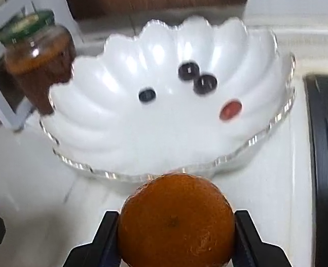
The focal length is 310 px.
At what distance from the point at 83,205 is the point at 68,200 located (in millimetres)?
22

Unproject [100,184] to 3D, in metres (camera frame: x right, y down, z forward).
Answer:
(-0.070, 0.056, 0.338)

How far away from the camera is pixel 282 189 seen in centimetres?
27.6

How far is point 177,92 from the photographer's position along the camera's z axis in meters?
0.41

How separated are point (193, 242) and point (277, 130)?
0.865 ft

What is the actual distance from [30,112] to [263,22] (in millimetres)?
382

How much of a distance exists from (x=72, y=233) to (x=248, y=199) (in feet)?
0.58

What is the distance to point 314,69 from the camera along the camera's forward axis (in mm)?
390

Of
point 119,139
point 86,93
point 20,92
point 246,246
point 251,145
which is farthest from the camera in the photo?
point 20,92

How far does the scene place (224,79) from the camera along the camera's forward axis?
1.318 feet

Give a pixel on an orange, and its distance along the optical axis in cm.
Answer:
(175,232), 9.9 cm

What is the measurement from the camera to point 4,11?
1.335 feet

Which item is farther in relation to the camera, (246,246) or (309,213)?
(309,213)

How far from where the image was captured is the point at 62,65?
39.5 cm

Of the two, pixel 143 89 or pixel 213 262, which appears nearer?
pixel 213 262

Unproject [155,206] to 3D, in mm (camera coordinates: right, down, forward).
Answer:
(-3, 25, 105)

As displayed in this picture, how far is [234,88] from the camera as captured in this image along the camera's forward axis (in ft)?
1.26

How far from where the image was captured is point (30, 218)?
1.065ft
